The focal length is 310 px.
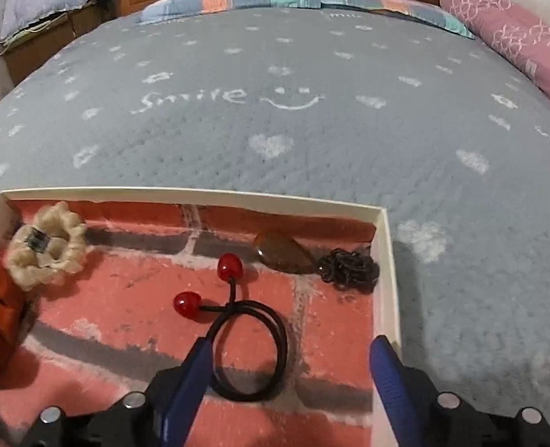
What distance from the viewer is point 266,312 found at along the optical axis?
0.162 meters

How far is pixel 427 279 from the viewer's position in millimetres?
176

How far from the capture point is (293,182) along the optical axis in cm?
23.7

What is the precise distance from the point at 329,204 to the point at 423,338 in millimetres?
95

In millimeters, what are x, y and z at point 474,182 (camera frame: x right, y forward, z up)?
(183, 240, 43)

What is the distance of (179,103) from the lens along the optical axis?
348 millimetres

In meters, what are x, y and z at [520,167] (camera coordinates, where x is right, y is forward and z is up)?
(0.278, 0.263, 0.075)

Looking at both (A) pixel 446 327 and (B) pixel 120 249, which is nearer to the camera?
(A) pixel 446 327

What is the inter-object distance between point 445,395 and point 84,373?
0.582 ft

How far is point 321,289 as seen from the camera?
171mm

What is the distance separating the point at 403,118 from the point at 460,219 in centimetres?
15.9

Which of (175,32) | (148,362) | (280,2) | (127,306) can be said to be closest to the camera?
(148,362)

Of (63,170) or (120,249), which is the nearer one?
(120,249)

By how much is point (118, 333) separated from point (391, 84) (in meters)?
0.444

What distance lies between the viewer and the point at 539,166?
26.9 cm

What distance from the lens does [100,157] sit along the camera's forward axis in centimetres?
28.0

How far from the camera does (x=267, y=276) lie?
0.178m
